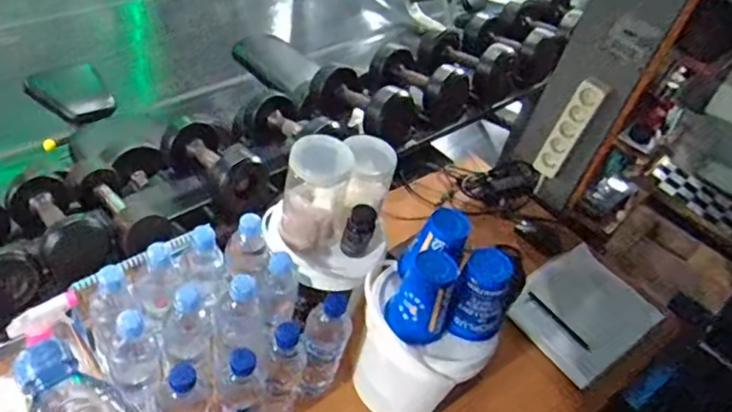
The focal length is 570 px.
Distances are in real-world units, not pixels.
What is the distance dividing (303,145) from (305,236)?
0.483 ft

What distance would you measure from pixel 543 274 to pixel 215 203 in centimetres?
73.3

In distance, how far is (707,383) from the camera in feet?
4.025

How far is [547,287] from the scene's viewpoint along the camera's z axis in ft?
4.185

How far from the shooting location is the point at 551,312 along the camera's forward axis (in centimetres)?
123.3

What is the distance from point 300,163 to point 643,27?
0.922 metres

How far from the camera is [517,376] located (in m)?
1.106

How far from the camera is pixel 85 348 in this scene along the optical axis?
858 millimetres

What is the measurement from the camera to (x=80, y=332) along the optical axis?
862 mm

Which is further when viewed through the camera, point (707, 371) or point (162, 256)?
point (707, 371)

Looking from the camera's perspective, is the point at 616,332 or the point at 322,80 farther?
the point at 322,80

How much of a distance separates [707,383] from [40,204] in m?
1.351

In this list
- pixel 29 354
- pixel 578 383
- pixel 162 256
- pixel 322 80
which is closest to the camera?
pixel 29 354

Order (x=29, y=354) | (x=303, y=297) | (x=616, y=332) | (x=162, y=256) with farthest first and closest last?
(x=616, y=332)
(x=303, y=297)
(x=162, y=256)
(x=29, y=354)

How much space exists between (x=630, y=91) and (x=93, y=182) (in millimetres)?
1231

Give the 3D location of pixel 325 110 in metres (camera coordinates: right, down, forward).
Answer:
(-0.112, -0.264, 1.554)

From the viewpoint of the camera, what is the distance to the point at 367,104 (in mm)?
1409

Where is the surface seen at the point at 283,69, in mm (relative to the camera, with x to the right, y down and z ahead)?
(-401, -663, 2727)

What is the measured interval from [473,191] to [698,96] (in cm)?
105.1

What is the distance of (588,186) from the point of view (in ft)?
4.989

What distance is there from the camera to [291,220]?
874 millimetres

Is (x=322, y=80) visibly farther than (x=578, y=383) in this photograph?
Yes

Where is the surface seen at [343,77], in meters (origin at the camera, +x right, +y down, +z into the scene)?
(-0.062, -0.346, 1.519)
